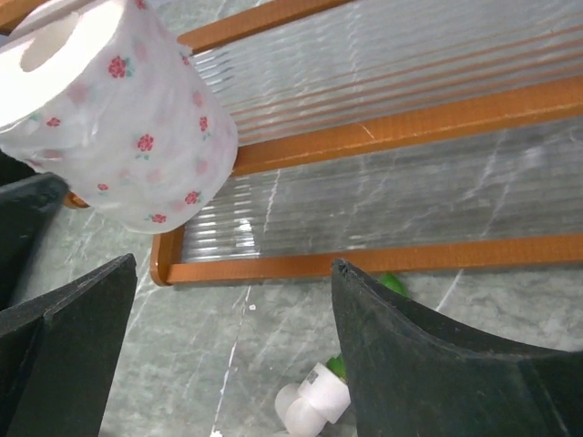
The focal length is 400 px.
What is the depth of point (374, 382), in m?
0.097
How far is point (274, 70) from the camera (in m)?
0.495
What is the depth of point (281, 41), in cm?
50.8
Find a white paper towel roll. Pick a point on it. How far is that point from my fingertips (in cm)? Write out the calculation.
Where the fingertips would meet: pixel (230, 266), depth ≈ 14.9 cm
White paper towel roll: pixel (95, 105), depth ≈ 18.0 cm
Ahead = object depth - fingertip depth = 18.0 - 14.9 = 3.1 cm
Right of the fingertips ≈ -6.3 cm
Down from the fingertips ≈ -7.0 cm
Total distance = sqrt(ahead^2 + right^2 + down^2) = sqrt(3.1^2 + (-6.3)^2 + (-7.0)^2) = 9.9 cm
